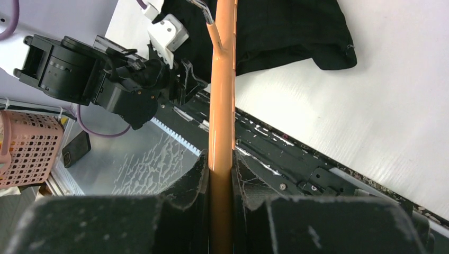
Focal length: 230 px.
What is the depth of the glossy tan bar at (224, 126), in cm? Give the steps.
Actual span ≈ 1.2 cm
Edge pixels: (210, 126), (234, 127)
Apparent span = √((234 - 210)² + (127 - 126)²) = 24 px
Distance from the camera = focal length × actual span / apparent span = 230 × 1.2 / 24 = 11.5 cm
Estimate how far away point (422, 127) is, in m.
0.32
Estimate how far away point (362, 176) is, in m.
0.36
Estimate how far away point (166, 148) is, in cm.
56.6
